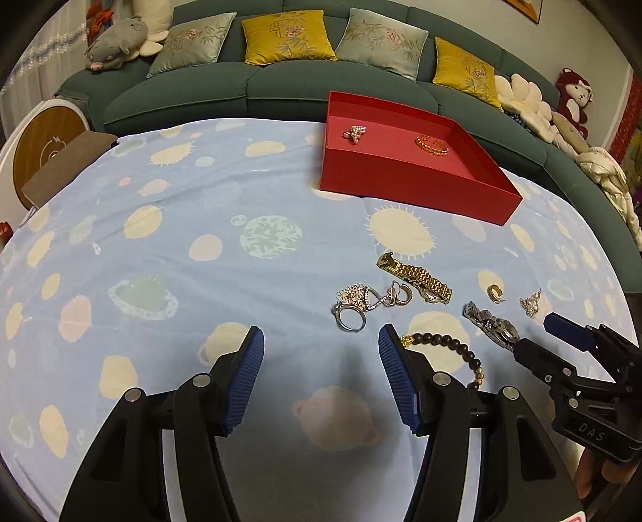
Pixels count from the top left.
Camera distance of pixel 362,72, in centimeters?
75
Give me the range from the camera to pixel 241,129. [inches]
13
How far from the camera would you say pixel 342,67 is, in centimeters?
76
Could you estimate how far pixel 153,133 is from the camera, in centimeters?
31
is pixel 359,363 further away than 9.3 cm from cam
Yep.
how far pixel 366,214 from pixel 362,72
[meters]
0.90
